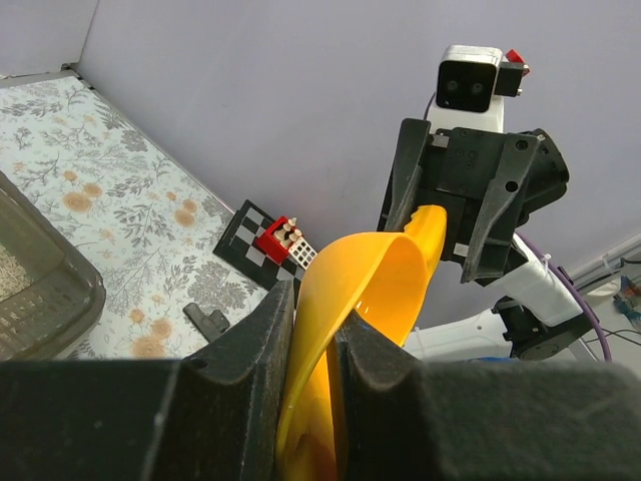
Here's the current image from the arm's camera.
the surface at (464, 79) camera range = 0.291m
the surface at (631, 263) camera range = 0.711m
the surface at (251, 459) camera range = 0.063m
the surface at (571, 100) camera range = 0.631m
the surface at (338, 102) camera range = 0.725m
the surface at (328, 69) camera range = 0.702m
